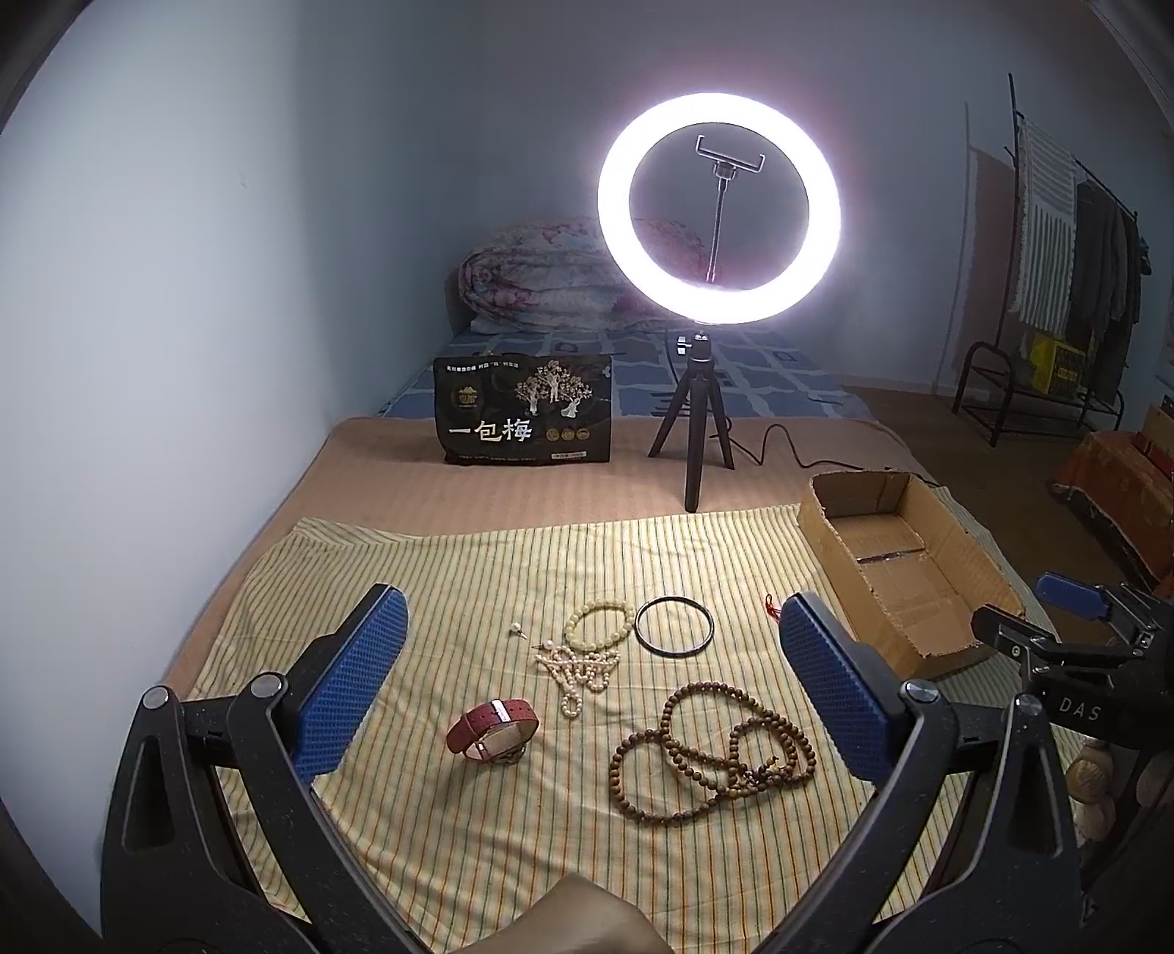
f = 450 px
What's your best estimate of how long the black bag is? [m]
0.233 m
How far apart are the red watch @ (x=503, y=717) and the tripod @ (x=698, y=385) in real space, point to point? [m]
0.406 m
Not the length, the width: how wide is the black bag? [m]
0.145 m
